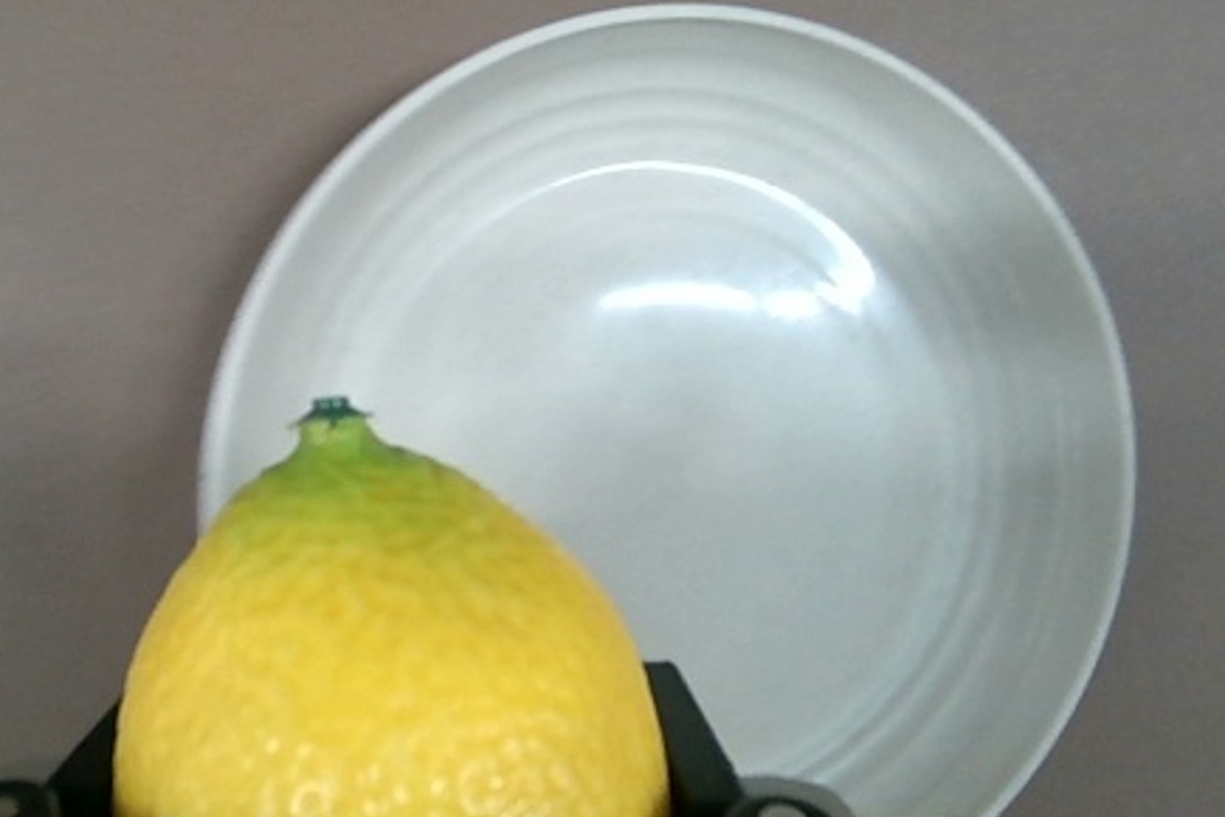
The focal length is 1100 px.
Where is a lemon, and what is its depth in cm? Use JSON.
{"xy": [395, 762], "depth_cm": 10.4}
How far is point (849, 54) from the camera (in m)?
0.225
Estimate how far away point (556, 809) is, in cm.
10.7
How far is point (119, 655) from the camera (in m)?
0.230
